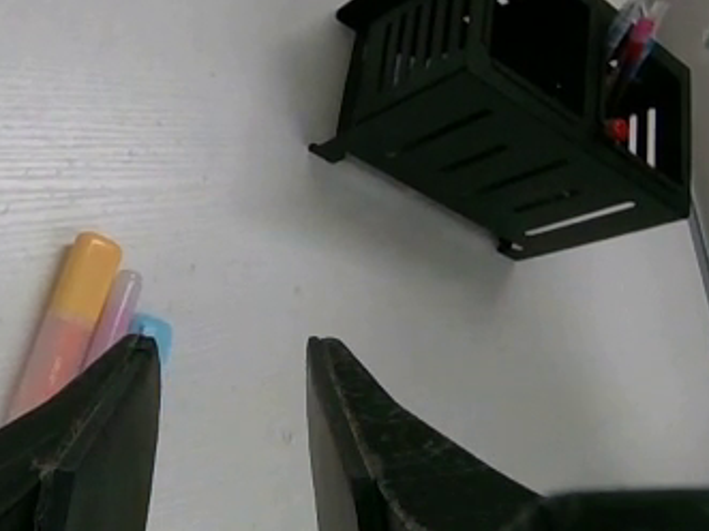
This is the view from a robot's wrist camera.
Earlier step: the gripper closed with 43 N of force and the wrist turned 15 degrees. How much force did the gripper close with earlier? The gripper closed with 43 N of force.
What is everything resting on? A white, tabletop-like surface
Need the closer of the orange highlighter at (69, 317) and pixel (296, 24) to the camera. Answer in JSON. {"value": "orange highlighter at (69, 317)"}
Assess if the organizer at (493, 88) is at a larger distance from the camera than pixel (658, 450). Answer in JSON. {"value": false}
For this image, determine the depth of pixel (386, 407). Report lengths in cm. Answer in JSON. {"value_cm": 10.6}
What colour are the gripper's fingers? The gripper's fingers are black.
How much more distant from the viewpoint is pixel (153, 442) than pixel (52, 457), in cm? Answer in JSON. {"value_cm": 5.6}
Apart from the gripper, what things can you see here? There are a few colourful markers and a slotted holder with some pens in it.
